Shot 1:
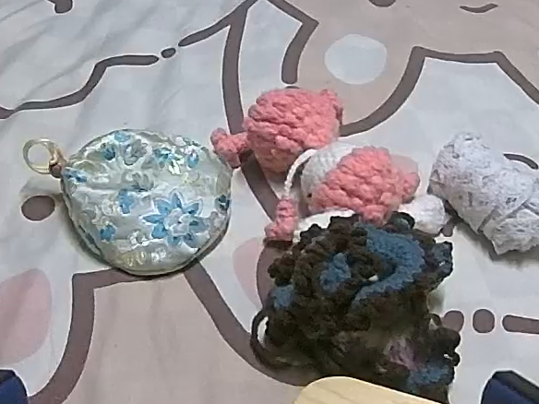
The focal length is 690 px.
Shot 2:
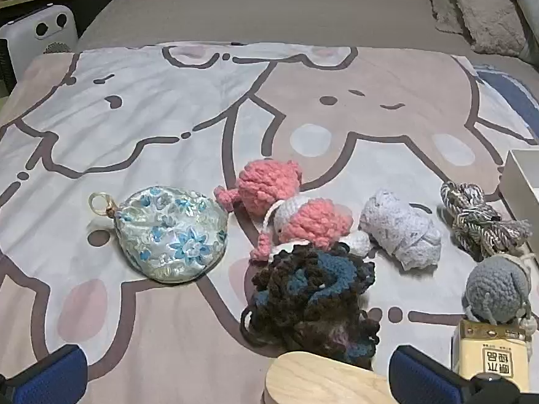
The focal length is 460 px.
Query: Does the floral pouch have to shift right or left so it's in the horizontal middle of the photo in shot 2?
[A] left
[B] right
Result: B
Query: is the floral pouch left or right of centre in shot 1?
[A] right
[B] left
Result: B
